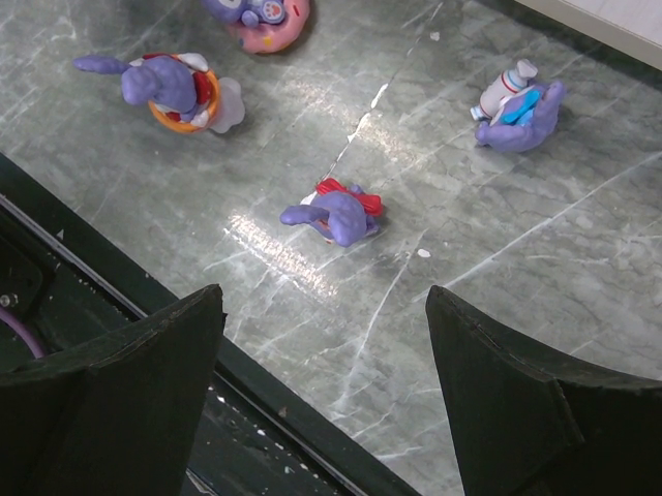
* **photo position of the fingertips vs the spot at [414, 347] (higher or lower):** higher
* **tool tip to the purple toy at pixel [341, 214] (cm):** 6
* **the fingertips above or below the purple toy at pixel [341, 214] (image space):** below
